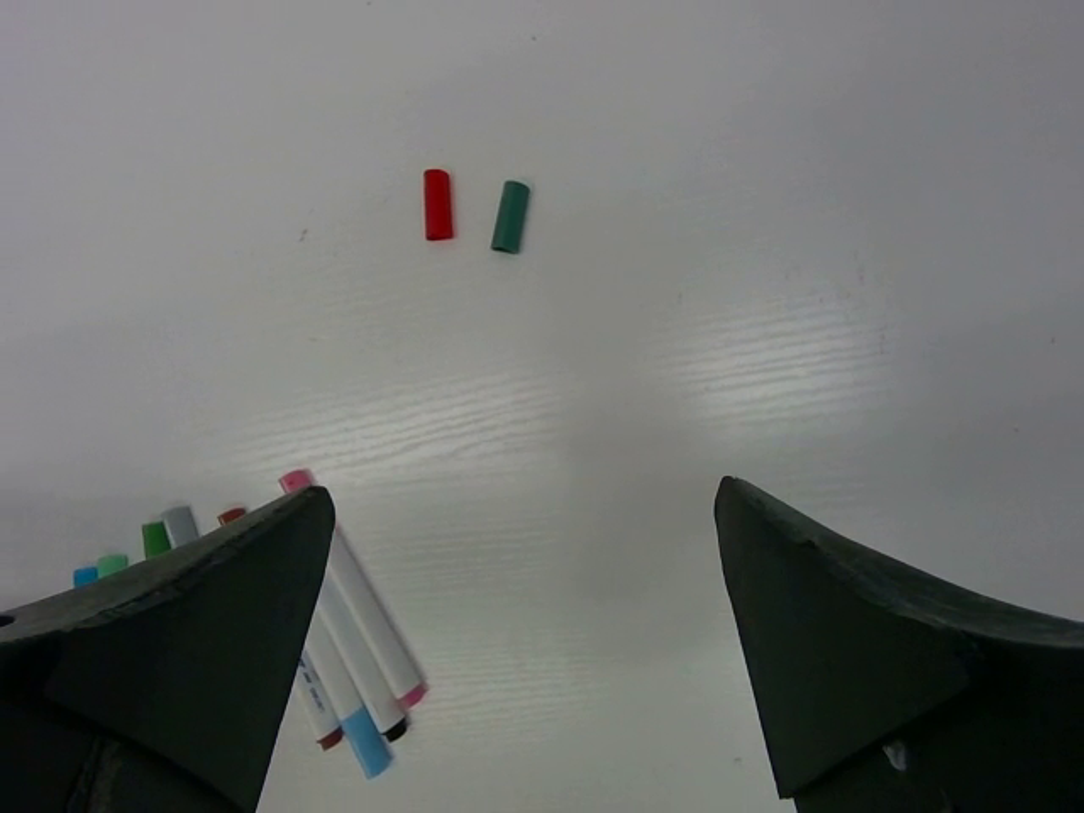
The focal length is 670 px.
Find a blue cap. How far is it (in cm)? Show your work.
Pixel: (370, 746)
Edges: (354, 715), (382, 771)
Span in the image = √((382 - 354)² + (771 - 715)²) = 63 px
Real span ≈ 3.0 cm
Depth = focal length × real span / span in the image = 670 × 3.0 / 63 = 31.9 cm
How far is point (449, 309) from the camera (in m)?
0.31
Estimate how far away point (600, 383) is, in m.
0.30
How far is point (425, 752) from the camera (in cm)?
30.9
